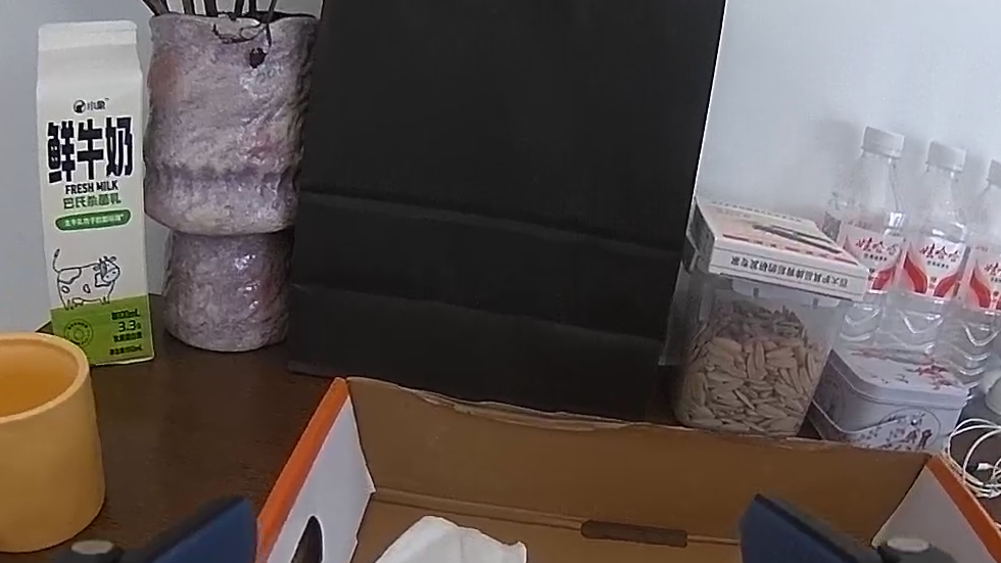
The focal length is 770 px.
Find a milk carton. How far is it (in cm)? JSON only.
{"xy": [87, 61], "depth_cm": 42.2}
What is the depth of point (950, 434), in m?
0.50
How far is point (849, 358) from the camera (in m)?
0.53
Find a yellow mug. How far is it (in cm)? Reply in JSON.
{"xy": [7, 458], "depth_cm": 28.7}
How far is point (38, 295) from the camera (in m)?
0.65
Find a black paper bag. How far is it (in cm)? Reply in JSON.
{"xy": [513, 75], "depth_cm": 46.0}
